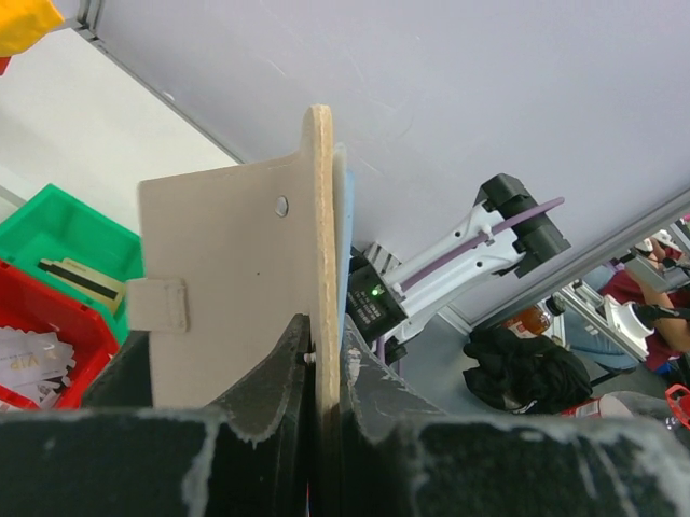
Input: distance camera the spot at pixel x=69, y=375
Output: 51.3 centimeters
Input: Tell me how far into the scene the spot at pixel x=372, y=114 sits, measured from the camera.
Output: 84.9 centimeters
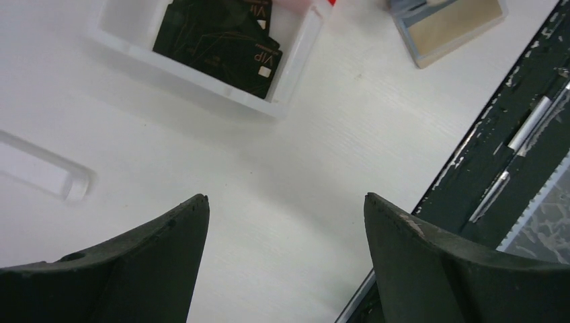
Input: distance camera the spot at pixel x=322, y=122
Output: 32.8 centimeters
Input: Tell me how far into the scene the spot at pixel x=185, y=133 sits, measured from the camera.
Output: 32.2 centimeters
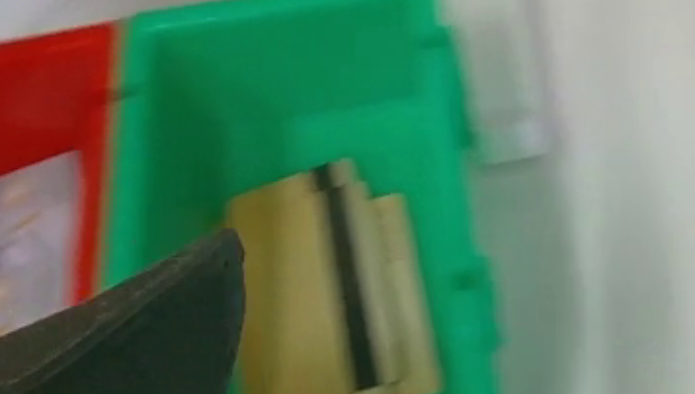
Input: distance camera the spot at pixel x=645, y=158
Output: 33.8 centimeters
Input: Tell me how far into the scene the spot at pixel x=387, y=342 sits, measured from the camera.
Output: 32.8 centimeters
